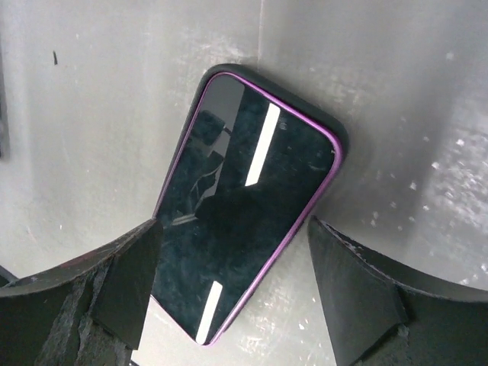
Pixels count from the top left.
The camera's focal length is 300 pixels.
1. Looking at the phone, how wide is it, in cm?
~7.3 centimeters
